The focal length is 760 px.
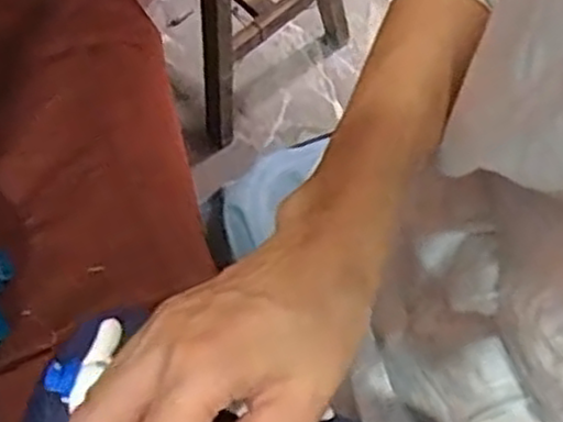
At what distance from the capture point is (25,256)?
44.9 cm

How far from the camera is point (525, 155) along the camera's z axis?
32.2 cm

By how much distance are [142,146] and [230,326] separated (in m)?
0.247

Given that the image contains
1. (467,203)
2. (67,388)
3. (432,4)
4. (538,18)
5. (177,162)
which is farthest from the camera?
(177,162)

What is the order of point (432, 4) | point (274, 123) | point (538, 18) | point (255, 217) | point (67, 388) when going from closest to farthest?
point (538, 18)
point (67, 388)
point (432, 4)
point (255, 217)
point (274, 123)

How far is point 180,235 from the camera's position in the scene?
0.469 metres

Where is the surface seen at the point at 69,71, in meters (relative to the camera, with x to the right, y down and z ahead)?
(-0.147, -0.096, 0.512)

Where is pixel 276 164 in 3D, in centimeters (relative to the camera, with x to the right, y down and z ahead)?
(-0.5, -3.8, 61.8)

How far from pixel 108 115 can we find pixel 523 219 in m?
0.266

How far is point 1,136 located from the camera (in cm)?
47.6

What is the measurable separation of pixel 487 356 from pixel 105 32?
32.9cm

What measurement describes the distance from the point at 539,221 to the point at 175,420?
20.1 cm

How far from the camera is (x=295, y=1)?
1149 millimetres

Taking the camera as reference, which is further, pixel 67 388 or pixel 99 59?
pixel 99 59

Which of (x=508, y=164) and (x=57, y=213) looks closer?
(x=508, y=164)

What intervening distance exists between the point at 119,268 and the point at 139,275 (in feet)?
0.041

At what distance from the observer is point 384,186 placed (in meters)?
0.318

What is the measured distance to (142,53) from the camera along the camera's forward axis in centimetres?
54.7

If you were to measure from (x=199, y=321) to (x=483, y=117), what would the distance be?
6.08 inches

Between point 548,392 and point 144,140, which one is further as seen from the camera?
point 144,140

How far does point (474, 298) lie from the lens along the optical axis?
442mm

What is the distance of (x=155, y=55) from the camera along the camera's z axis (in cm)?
55.0

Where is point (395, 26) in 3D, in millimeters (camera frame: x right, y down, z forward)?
(56, -93, 384)
